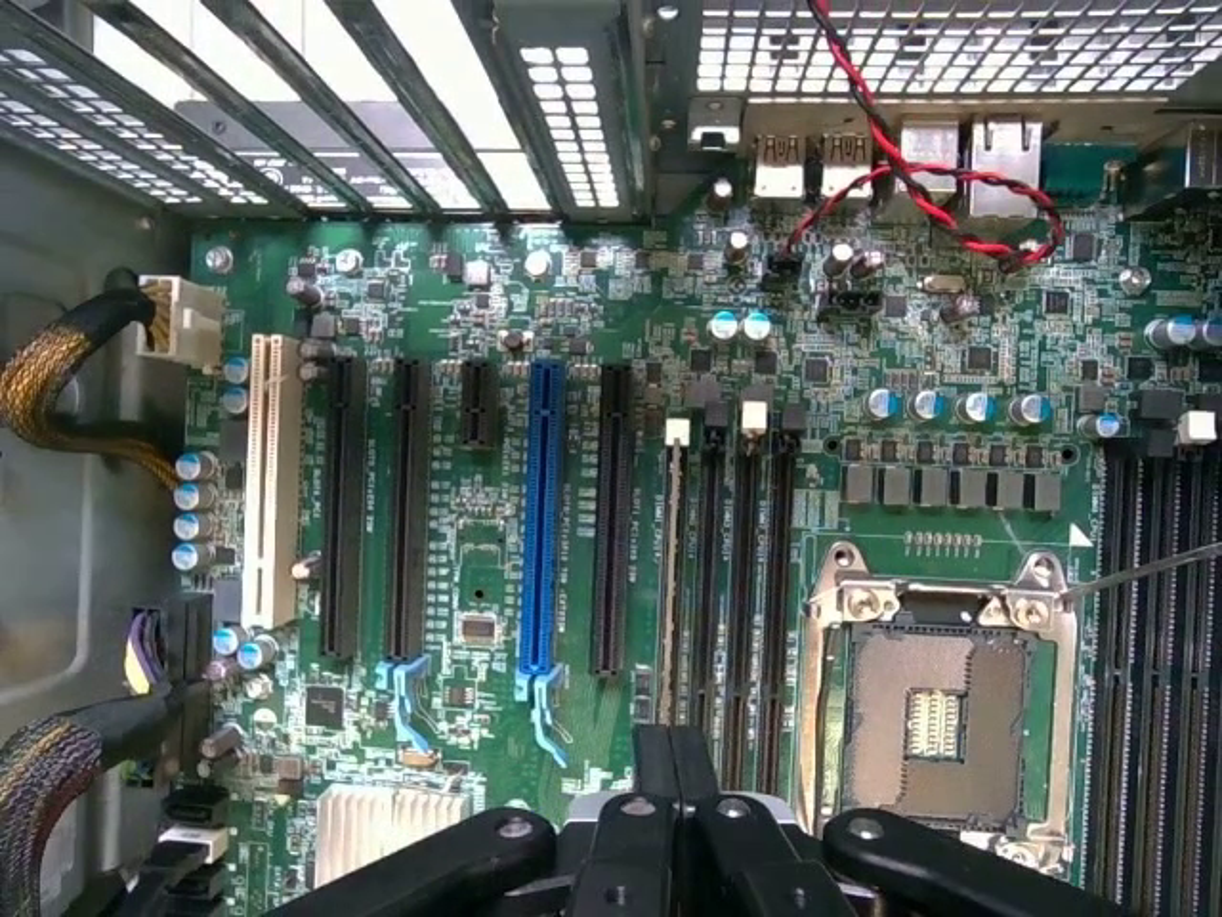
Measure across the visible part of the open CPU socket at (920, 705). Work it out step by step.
Real span ≈ 7.5 cm
Endpoints: (807, 700), (1072, 713)
Span in the image = √((1072 - 807)² + (713 - 700)²) = 265 px
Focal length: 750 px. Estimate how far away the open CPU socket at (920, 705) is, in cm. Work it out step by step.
Distance = focal length · real span / span in the image = 750 · 7.5 / 265 = 21.2 cm
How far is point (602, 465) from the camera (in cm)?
21.5
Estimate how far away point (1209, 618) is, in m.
0.209
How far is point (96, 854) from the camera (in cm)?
22.3
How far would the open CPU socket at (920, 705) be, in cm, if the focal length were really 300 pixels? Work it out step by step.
Distance = focal length · real span / span in the image = 300 · 7.5 / 265 = 8.5 cm
